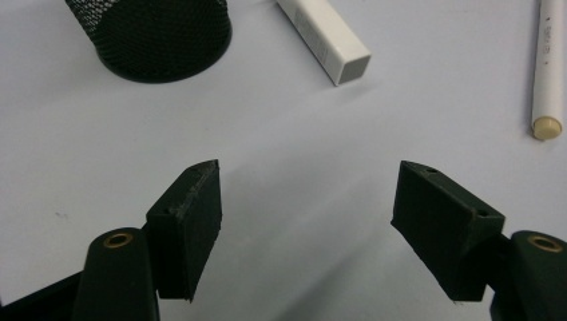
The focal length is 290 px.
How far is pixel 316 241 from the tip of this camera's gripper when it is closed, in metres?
0.032

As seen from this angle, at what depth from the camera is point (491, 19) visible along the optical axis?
0.206 metres

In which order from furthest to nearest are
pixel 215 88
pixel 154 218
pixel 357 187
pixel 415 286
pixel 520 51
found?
pixel 520 51 > pixel 215 88 > pixel 357 187 > pixel 415 286 > pixel 154 218

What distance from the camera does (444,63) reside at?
183 millimetres

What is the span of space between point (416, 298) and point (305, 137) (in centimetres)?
8.9

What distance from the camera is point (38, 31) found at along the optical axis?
0.187 m

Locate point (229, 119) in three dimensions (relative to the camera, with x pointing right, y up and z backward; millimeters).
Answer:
(-29, 22, -158)

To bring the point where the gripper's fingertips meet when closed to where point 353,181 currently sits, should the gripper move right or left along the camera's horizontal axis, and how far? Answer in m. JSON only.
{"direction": "right", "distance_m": 0.025}

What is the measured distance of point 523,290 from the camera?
5.4 centimetres

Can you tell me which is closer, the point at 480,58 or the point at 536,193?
the point at 536,193

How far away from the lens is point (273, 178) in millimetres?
142

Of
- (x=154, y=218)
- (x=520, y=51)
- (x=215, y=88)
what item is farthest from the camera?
(x=520, y=51)

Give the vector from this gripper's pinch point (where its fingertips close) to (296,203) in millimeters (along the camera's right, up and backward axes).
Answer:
(-4, -13, -23)

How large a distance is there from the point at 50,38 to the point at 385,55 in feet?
0.706

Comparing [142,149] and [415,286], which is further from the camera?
[142,149]

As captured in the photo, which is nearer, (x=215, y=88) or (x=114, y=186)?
(x=114, y=186)

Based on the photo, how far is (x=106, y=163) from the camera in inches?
5.63

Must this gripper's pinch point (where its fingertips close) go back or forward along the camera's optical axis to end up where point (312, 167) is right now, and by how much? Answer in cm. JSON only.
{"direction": "forward", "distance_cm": 3.2}

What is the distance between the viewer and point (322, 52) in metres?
0.168

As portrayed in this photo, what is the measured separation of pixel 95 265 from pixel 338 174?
0.110 meters

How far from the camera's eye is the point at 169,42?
14.8 centimetres

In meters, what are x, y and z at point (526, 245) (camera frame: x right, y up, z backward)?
(0.051, -0.018, -0.060)

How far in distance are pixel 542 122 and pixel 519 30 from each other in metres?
0.093

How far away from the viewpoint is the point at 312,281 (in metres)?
0.120

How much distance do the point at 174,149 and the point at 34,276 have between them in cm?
7.7

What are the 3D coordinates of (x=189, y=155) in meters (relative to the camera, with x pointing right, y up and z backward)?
(-0.048, 0.002, -0.146)

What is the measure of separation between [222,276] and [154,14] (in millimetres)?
122
